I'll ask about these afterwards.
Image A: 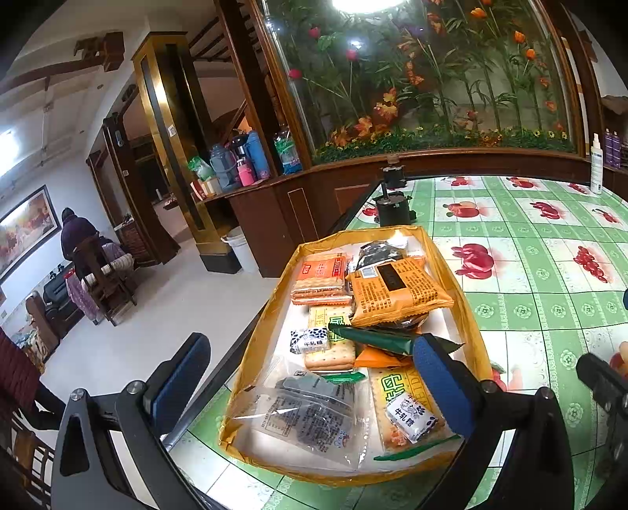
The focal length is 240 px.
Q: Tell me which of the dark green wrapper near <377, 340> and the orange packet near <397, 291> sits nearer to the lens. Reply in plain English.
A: Depth-wise, of the dark green wrapper near <377, 340> and the orange packet near <397, 291>, the nearer is the dark green wrapper.
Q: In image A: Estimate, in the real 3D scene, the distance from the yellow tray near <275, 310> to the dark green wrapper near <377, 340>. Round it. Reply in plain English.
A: The direct distance between the yellow tray near <275, 310> and the dark green wrapper near <377, 340> works out to 6 in.
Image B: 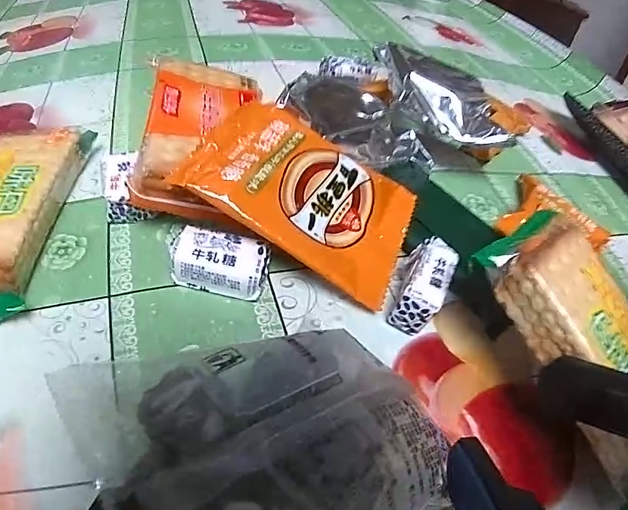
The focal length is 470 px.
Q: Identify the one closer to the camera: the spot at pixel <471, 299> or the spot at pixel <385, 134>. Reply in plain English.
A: Comparing how far the spot at pixel <471, 299> and the spot at pixel <385, 134> are from the camera, the nearer is the spot at pixel <471, 299>.
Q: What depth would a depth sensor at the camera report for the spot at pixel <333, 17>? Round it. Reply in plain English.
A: In this image, the depth of the spot at pixel <333, 17> is roughly 17 in.
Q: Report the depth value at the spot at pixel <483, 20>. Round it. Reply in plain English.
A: Looking through the camera, the spot at pixel <483, 20> is about 22 in away.
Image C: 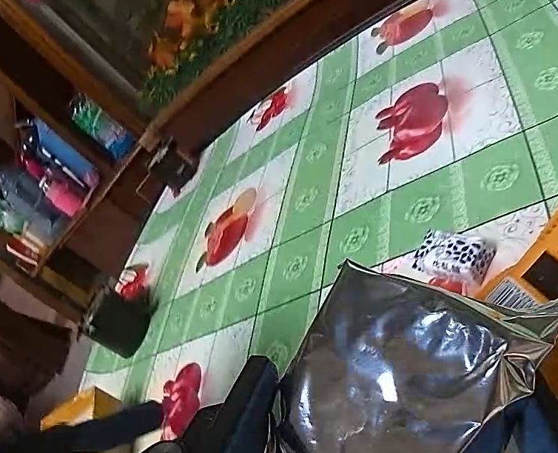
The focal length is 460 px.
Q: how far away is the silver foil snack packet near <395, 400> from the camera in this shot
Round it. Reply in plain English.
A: The camera sees the silver foil snack packet near <395, 400> at a depth of 4 in.
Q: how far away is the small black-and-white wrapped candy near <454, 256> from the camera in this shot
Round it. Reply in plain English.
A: The camera sees the small black-and-white wrapped candy near <454, 256> at a depth of 8 in.
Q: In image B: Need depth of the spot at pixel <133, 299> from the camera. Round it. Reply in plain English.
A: In camera coordinates, the spot at pixel <133, 299> has a depth of 6 in.
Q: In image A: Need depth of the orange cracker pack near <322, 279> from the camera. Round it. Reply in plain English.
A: The orange cracker pack near <322, 279> has a depth from the camera of 11 in.
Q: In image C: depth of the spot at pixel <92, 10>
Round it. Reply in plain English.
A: The spot at pixel <92, 10> appears at a camera distance of 51 in.
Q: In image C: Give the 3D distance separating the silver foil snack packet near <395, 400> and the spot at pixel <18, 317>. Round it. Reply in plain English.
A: The 3D distance between the silver foil snack packet near <395, 400> and the spot at pixel <18, 317> comes to 164 in.
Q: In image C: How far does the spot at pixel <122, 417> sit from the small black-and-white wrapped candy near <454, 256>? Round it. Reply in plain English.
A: Measured in 3D, the distance from the small black-and-white wrapped candy near <454, 256> to the spot at pixel <122, 417> is 8 in.
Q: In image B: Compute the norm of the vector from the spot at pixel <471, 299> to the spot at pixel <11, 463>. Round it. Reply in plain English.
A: Measured in 3D, the distance from the spot at pixel <471, 299> to the spot at pixel <11, 463> is 7 in.
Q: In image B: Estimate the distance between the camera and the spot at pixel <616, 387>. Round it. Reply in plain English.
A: Looking through the camera, the spot at pixel <616, 387> is about 4 in away.
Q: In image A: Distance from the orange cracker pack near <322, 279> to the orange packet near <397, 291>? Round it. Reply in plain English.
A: The real-world distance between the orange packet near <397, 291> and the orange cracker pack near <322, 279> is approximately 4 in.
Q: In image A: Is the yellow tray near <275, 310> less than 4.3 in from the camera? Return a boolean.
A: false
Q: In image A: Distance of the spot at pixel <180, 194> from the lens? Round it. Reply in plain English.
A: From where the picture was taken, the spot at pixel <180, 194> is about 77 in away.
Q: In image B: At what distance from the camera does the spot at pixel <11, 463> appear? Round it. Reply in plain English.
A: The spot at pixel <11, 463> is at a depth of 4 in.
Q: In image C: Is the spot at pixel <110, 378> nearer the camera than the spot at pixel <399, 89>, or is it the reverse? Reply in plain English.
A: Comparing how far the spot at pixel <110, 378> and the spot at pixel <399, 89> are from the camera, the nearer is the spot at pixel <399, 89>.
